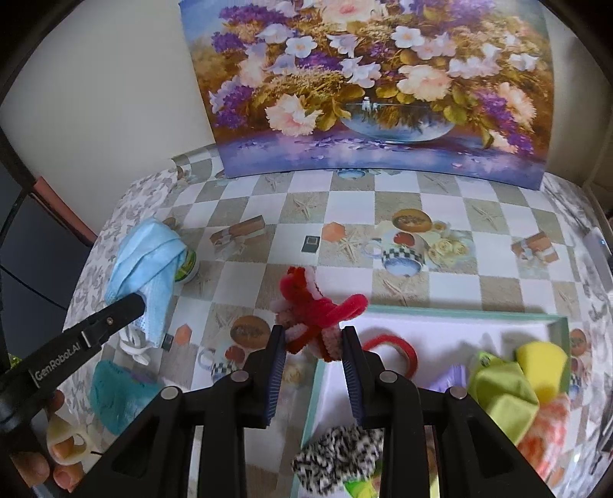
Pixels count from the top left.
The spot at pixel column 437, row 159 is 2.3 cm above the table.
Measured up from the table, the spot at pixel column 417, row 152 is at 3.1 cm.
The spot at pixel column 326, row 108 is 9.6 cm above the table.
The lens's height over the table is 24.1 cm.
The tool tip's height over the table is 11.2 cm.
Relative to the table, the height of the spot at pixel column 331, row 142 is 4.4 cm.
